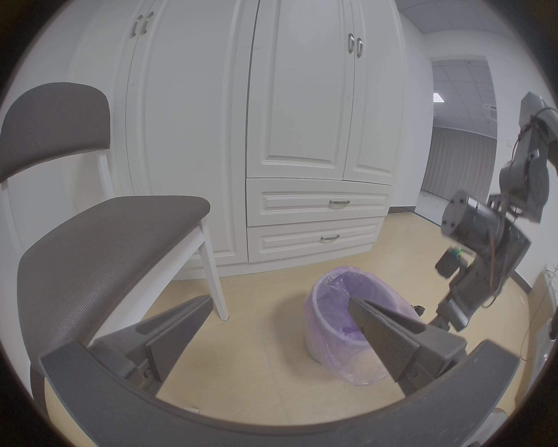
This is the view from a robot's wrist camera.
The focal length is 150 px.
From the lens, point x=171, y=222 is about 0.195 metres away.
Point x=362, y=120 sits 0.500 metres from the camera.
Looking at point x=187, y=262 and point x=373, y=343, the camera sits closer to point x=373, y=343.
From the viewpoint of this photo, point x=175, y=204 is 0.254 metres away.
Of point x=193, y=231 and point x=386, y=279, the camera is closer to point x=193, y=231.
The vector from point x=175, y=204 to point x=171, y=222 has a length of 0.079 metres.
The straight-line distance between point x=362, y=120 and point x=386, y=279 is 0.786 metres.
